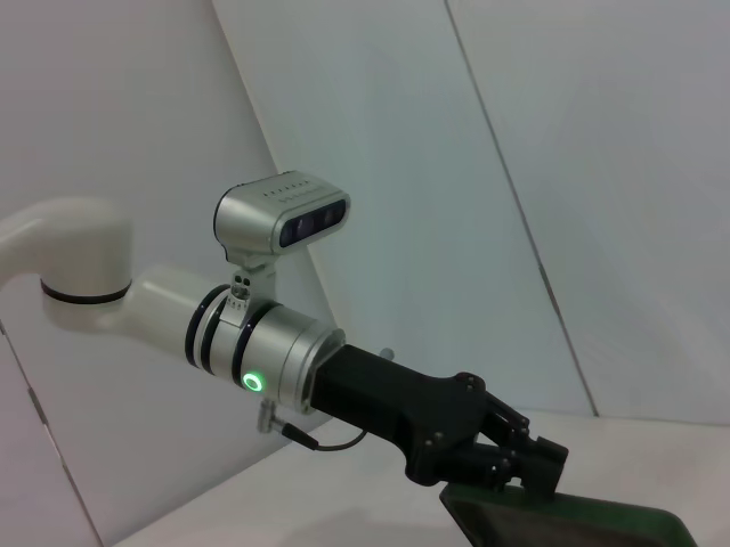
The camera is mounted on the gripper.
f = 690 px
If you measured straight from the surface at (58, 383) to the surface at (71, 419) with a ruler, what would you get? Roughly is fine.
approximately 4cm
Seen from the camera, which is farther off, the surface at (676, 311) or the surface at (71, 419)?
the surface at (71, 419)
Quick one: depth of the surface at (292, 104)? Roughly is fine.
approximately 89cm
what is distance of the surface at (89, 406) to the camera
Roughly is fine.
approximately 81cm
Identify whichever of the surface at (459, 116) and the surface at (58, 383) lies farther from the camera.
the surface at (58, 383)
Camera-to-surface at (382, 400) range? Roughly is fine.
approximately 41cm
